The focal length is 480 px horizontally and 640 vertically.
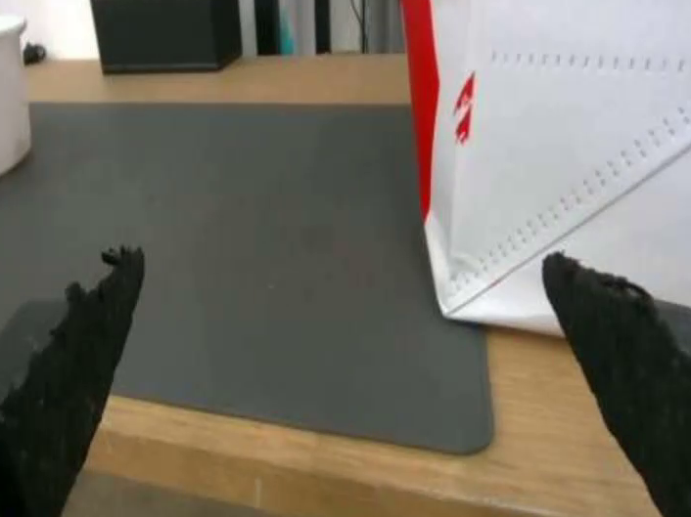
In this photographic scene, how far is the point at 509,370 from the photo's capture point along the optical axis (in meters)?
0.237

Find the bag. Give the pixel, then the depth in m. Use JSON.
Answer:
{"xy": [616, 108], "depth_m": 0.200}

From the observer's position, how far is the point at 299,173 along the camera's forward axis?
16.05 inches

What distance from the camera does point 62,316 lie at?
0.277 ft

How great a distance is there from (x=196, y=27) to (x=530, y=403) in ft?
2.120

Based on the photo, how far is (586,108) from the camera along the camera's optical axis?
0.670 ft

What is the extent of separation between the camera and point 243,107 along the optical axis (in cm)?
55.8

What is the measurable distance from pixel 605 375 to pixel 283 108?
0.488 metres

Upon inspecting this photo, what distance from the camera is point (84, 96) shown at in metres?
0.643

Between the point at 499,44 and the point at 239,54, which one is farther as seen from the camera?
the point at 239,54

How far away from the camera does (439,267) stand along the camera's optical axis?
258 millimetres

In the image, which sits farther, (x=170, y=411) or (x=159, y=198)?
(x=159, y=198)

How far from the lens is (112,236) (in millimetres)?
333

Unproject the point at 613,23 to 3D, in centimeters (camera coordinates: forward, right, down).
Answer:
(19.2, 10.2, -6.7)

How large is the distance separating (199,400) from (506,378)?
14.5 centimetres

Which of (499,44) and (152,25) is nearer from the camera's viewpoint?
(499,44)

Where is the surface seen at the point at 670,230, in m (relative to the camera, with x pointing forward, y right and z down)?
(0.207, 0.133, -0.009)

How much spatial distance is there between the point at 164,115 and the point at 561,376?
0.476 m
